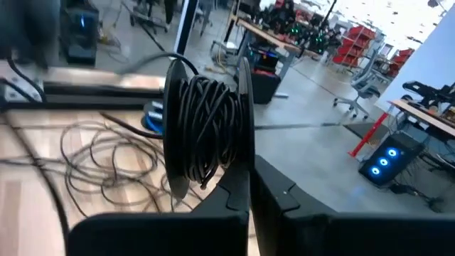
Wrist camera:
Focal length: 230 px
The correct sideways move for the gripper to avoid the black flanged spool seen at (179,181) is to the right.
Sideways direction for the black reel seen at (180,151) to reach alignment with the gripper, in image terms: right.
